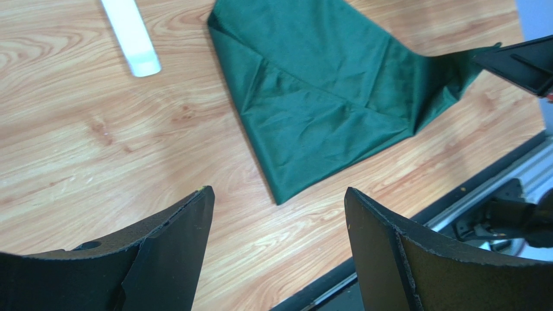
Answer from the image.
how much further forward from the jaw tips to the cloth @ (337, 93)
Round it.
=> 25 centimetres ahead.
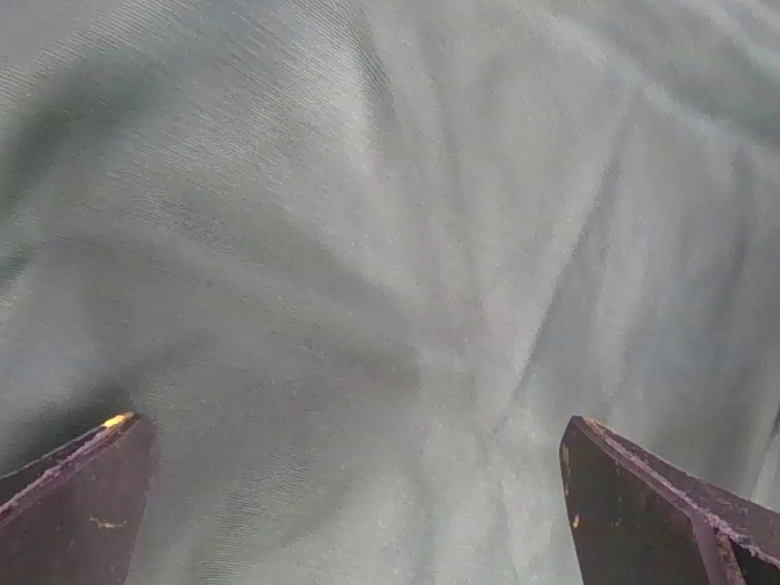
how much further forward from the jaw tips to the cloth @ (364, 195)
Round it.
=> 5 centimetres ahead.
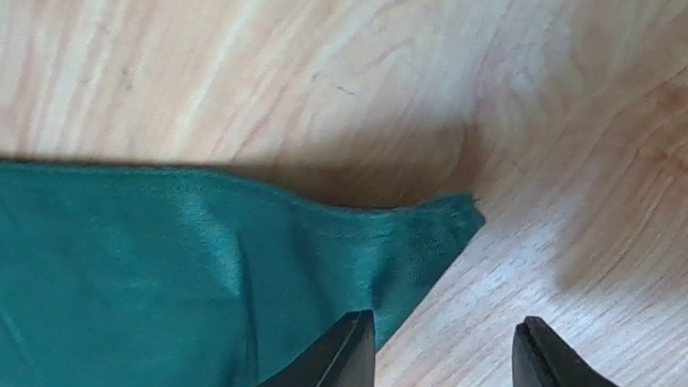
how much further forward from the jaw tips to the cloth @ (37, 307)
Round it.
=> 7 centimetres ahead.
